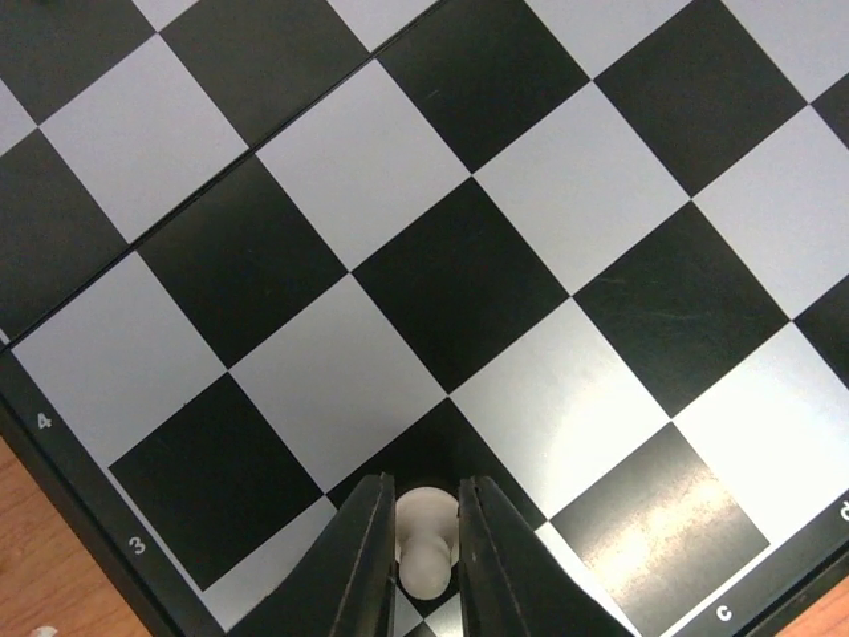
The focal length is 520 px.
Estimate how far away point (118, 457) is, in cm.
10.4
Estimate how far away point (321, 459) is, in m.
0.103
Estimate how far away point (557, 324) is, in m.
0.104
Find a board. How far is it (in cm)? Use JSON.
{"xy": [325, 244], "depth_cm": 10.5}
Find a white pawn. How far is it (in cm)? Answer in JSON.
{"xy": [426, 511], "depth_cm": 9.6}
